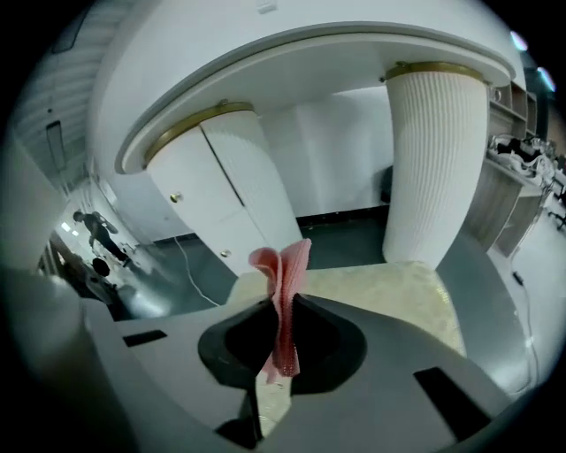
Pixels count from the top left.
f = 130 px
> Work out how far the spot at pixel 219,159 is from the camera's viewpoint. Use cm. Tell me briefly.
Maybe 27.3 centimeters.
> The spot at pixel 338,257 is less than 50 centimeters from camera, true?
No.
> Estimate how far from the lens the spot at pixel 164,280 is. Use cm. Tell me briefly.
Maybe 105.6 centimeters.
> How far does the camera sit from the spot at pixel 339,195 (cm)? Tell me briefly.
Maybe 77.9 centimeters.
